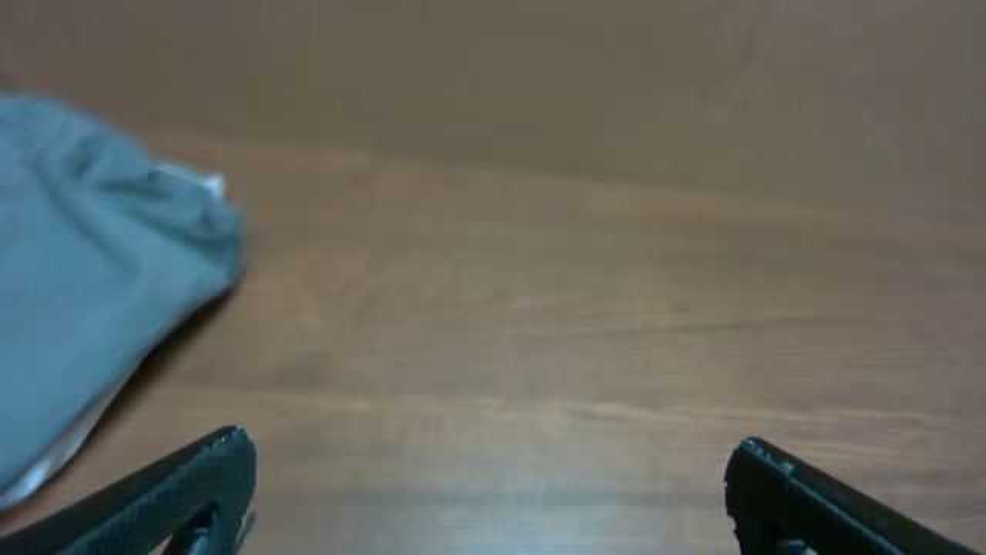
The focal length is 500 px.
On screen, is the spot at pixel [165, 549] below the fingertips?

Yes.

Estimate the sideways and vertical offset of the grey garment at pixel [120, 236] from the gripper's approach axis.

Go 24.6 cm to the left and 4.6 cm down.

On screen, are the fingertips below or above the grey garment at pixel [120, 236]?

In the picture, the fingertips are below the grey garment at pixel [120, 236].

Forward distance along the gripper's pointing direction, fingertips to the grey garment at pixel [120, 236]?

23.4 cm from the fingertips.

